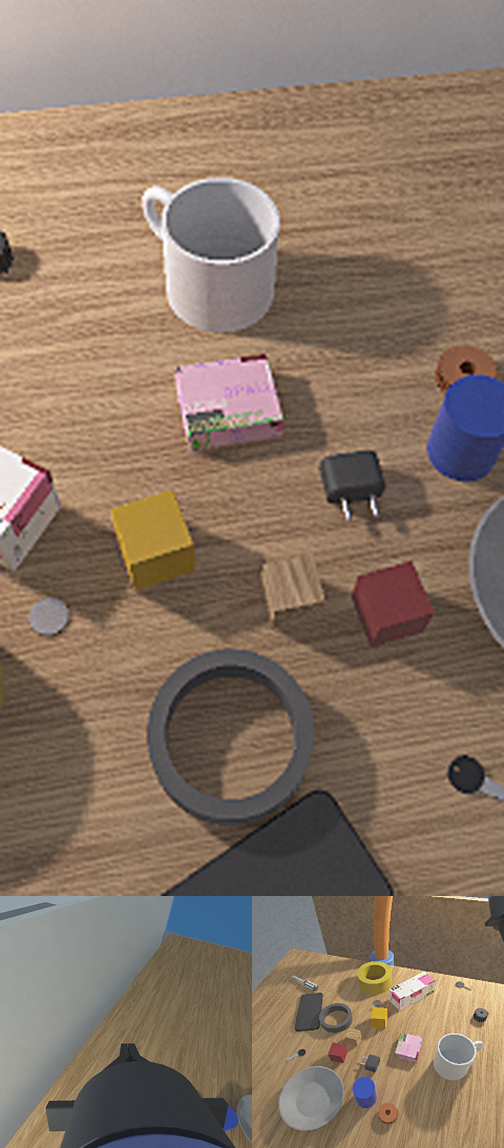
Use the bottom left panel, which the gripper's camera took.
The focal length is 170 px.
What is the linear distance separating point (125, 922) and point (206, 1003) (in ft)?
1.602

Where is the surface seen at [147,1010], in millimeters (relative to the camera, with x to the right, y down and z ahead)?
(87, -49, 717)

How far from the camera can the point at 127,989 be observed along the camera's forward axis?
80.2 centimetres

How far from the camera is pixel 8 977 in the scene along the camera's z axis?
0.280 m

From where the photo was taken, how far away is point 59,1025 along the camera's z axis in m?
0.479

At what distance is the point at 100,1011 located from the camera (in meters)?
0.738

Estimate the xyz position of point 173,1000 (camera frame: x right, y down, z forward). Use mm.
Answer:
(215, -95, 783)

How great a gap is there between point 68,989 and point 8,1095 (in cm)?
28.9

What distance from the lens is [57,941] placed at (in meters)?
0.356

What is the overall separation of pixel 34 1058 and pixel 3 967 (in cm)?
24.0

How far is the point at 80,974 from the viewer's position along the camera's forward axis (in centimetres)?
48.1

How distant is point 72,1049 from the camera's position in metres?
0.616

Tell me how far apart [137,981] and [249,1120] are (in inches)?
26.02

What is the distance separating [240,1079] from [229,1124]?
8.00 inches

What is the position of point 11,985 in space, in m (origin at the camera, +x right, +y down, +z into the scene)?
(-0.198, -0.064, 0.290)

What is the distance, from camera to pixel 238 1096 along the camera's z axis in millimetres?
502

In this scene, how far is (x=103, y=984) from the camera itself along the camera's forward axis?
2.165ft
